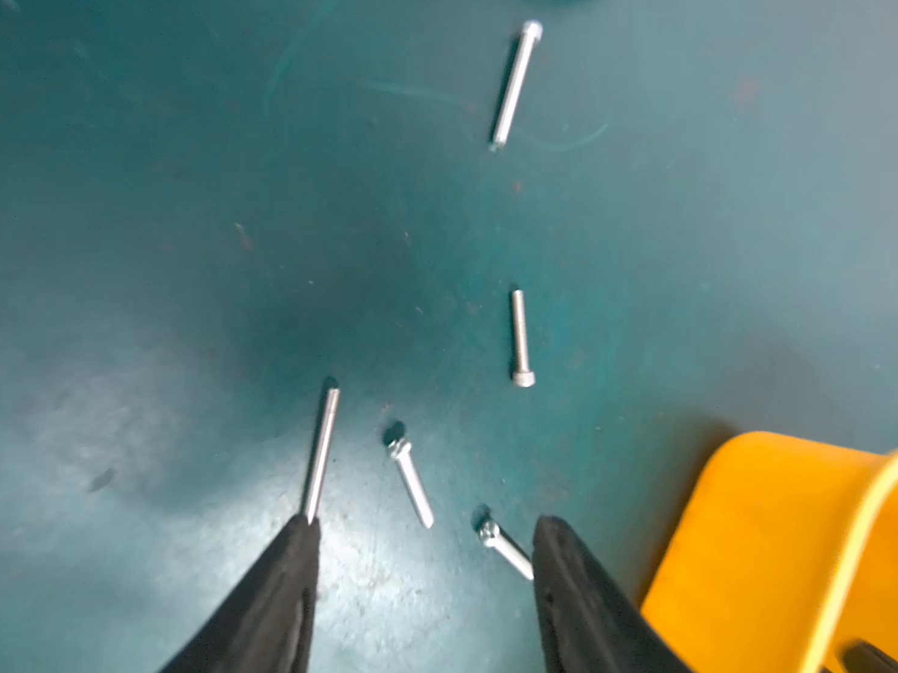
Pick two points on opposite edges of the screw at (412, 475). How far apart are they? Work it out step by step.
True size: about 3.2 cm
Opposite edges: (396, 440), (433, 519)
Size in pixels = sqrt((433 - 396)^2 + (519 - 440)^2) = 87 px
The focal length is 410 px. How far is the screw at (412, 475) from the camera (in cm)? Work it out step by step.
Distance = focal length * true size / size in pixels = 410 * 3.2 / 87 = 15.1 cm
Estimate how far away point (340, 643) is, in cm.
13.9
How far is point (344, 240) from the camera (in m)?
0.135
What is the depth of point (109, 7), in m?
0.109
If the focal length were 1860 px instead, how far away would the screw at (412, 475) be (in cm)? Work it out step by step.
Distance = focal length * true size / size in pixels = 1860 * 3.2 / 87 = 68.4 cm
